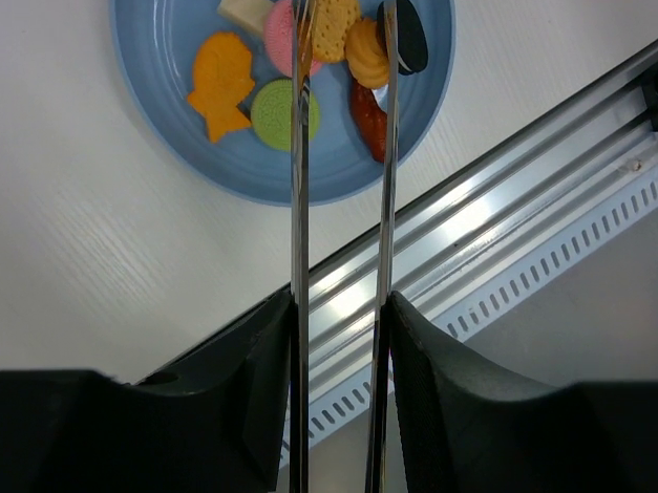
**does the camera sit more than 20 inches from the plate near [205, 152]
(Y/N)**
N.

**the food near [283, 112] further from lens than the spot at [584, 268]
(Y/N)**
N.

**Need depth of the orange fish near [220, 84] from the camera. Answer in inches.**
9.5 inches.

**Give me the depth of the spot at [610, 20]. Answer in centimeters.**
30.0 centimeters.

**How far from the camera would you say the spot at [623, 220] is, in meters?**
0.358 meters.

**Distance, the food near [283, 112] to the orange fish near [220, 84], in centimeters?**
4.1 centimeters.

